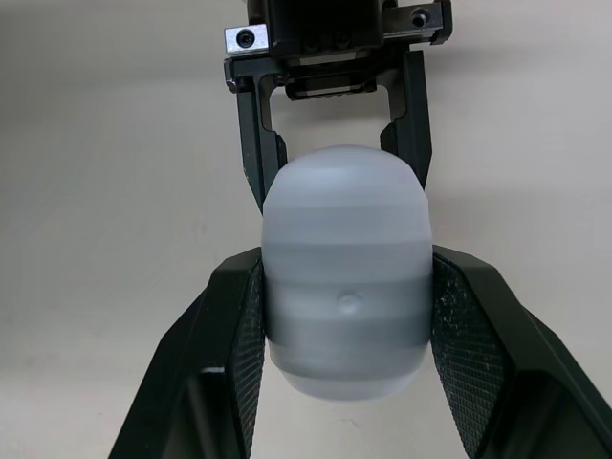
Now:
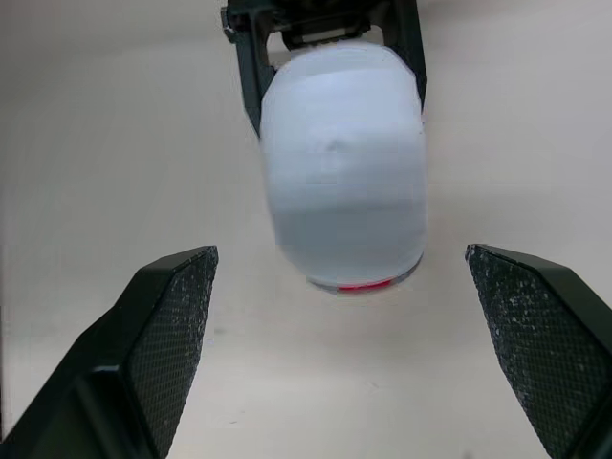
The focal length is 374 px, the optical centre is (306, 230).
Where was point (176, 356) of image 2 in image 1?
on the gripper
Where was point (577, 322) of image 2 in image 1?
on the gripper
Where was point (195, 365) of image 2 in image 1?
on the gripper
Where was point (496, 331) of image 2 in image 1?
on the gripper
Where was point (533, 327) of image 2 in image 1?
on the gripper
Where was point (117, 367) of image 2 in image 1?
on the gripper
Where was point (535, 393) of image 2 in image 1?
on the gripper
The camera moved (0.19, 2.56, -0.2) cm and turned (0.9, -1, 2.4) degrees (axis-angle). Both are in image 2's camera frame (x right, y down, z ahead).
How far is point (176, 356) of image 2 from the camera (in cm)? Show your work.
Match in image 1: it moves with the camera, so can't triangulate
Depth ≈ 7.2 cm
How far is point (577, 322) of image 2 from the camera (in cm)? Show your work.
Match in image 1: it moves with the camera, so can't triangulate
Depth ≈ 6.2 cm
